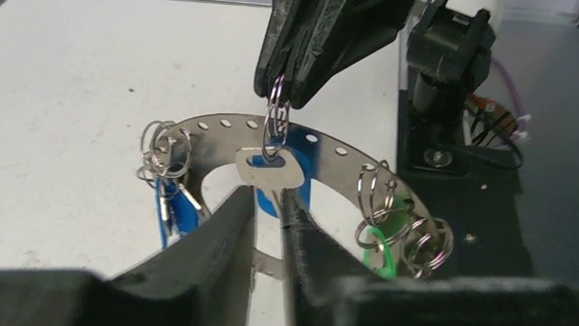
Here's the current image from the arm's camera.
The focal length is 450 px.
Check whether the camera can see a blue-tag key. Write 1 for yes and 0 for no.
1
